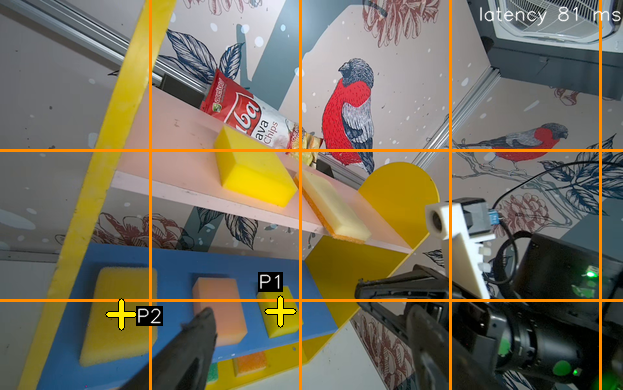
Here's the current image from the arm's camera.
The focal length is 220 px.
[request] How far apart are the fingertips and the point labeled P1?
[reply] about 38.8 cm
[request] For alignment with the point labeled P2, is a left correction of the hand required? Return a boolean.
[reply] true
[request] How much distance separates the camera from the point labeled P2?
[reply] about 28.3 cm
